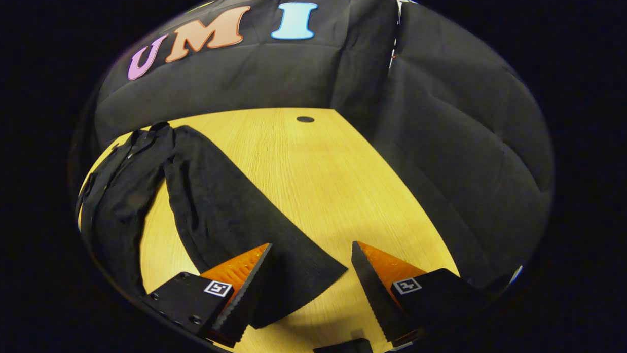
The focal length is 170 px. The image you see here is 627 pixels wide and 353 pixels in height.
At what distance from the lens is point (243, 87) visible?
525 millimetres

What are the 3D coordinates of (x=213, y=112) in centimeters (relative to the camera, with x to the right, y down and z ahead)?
(-41.0, -31.5, 55.8)

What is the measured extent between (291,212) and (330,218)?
0.05 m

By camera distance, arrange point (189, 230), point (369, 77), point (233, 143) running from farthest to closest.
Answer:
point (369, 77)
point (233, 143)
point (189, 230)

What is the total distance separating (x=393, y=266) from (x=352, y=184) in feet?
0.57

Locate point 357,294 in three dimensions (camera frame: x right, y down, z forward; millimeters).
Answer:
(45, 131, 121)

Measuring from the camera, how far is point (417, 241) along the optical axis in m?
0.18

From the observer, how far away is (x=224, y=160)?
0.27 m

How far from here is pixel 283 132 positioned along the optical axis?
1.244ft

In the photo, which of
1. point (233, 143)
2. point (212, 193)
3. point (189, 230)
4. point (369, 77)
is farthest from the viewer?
point (369, 77)

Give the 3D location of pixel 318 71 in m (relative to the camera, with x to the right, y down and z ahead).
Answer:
(0.022, -0.462, 0.526)

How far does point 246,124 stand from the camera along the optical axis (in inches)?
16.42

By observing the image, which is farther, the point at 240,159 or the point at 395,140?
the point at 395,140

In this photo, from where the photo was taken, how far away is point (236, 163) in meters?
0.27

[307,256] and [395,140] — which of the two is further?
[395,140]

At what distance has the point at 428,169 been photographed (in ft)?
1.88

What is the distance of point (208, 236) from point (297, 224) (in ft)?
0.36

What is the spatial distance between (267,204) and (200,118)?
1.661 ft

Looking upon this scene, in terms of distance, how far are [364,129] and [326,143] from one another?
47.4cm

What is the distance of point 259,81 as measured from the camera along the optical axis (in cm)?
52.3

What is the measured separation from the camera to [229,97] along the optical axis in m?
0.54

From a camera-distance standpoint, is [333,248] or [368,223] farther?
[368,223]

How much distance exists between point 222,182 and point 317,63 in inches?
23.29
